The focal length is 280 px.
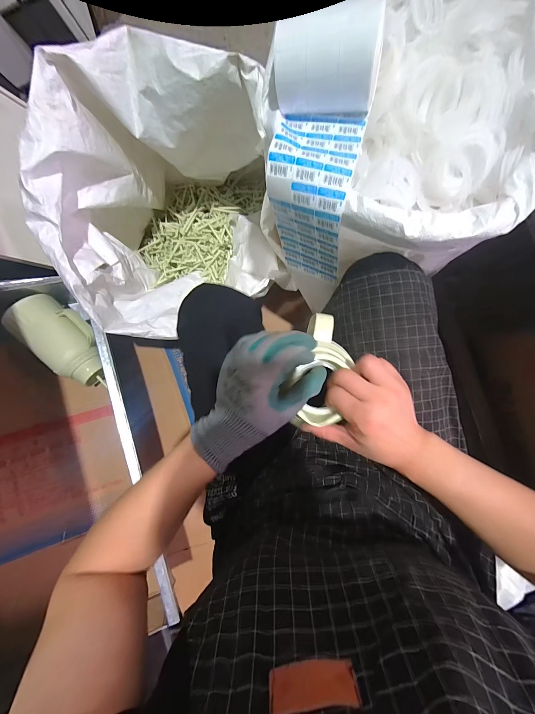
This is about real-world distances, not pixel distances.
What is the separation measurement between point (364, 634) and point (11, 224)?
1076mm

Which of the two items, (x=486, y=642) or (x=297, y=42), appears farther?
(x=297, y=42)

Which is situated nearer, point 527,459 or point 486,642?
point 486,642

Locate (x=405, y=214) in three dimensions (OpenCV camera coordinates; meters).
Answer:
(0.166, -0.172, 0.332)

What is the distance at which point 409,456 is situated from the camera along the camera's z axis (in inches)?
11.84

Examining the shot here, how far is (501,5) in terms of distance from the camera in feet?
1.027

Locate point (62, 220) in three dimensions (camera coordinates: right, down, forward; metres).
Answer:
(-0.459, -0.304, 0.618)

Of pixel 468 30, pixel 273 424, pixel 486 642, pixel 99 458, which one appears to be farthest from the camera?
pixel 99 458

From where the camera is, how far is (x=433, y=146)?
0.347 meters

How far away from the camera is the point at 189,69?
0.523 m

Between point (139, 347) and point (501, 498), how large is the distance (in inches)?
38.09

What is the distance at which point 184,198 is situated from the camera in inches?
39.59

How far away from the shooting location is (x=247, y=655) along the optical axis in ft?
0.622

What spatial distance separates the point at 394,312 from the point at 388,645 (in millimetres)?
326

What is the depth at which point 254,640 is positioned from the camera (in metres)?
0.196

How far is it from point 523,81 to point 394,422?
0.419m

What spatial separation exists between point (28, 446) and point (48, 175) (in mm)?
702

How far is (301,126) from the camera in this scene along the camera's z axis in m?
0.366

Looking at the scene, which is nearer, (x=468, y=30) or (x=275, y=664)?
(x=275, y=664)

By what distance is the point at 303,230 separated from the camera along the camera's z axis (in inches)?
16.31

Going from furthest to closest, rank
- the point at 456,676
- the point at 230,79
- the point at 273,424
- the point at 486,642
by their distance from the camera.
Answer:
the point at 230,79 > the point at 273,424 > the point at 486,642 > the point at 456,676

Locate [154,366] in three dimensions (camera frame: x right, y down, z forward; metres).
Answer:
(-0.395, 0.032, 0.970)

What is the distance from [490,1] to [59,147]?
0.730 meters
